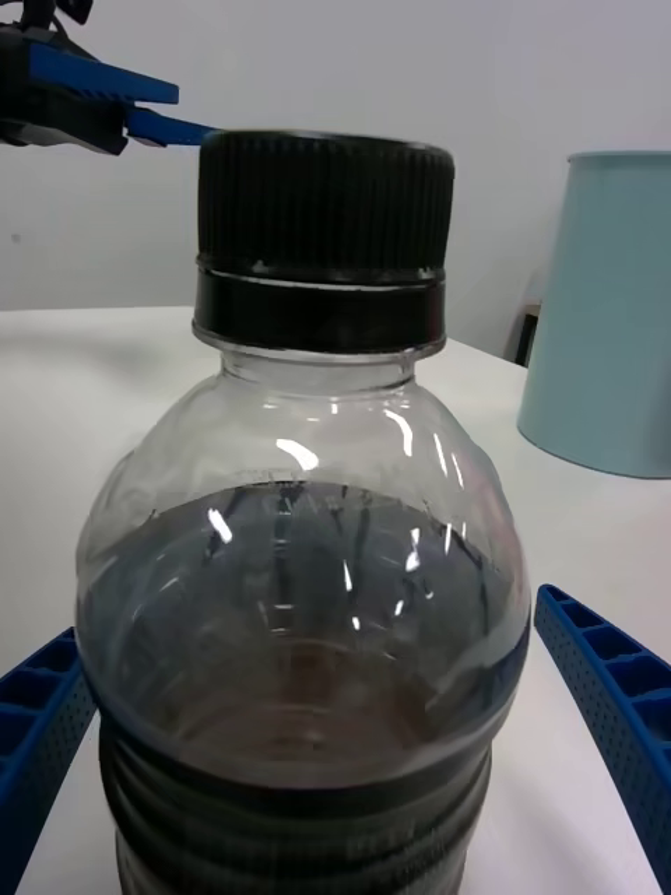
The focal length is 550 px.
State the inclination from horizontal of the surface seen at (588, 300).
89 degrees
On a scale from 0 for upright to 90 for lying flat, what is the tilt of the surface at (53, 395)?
90 degrees
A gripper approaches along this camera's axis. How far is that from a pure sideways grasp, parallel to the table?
24 degrees
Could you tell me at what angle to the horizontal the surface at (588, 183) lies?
87 degrees
